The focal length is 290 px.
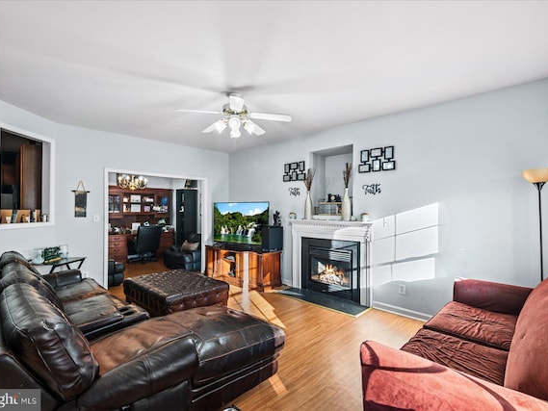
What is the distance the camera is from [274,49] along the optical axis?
213 cm

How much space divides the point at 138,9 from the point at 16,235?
3320 millimetres

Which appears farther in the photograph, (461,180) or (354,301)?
(354,301)

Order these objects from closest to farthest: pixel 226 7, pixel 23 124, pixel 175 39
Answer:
pixel 226 7
pixel 175 39
pixel 23 124

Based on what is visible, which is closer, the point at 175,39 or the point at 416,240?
the point at 175,39

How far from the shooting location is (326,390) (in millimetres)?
2079

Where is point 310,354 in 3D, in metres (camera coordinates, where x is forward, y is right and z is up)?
(2.57, 0.33, -1.35)

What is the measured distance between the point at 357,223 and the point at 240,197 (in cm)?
279

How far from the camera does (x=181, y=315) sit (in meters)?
2.34

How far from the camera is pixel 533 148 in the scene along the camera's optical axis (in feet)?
8.65

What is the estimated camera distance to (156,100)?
3200mm

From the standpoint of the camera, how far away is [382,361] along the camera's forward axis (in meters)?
1.32

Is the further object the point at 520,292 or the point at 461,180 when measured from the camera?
the point at 461,180

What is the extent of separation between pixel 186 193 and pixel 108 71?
5.28m

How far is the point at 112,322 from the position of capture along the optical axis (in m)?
2.29

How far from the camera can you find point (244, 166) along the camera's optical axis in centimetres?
585

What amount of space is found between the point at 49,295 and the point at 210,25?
228 centimetres

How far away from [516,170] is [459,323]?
1671 mm

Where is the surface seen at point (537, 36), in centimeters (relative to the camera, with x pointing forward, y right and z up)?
(194, 184, 118)

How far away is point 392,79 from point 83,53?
8.48 ft

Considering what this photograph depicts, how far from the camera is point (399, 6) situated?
5.42ft

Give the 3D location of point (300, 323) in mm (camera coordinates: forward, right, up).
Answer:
(3262, 301, -1357)

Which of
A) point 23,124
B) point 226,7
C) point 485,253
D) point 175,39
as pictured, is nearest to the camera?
point 226,7
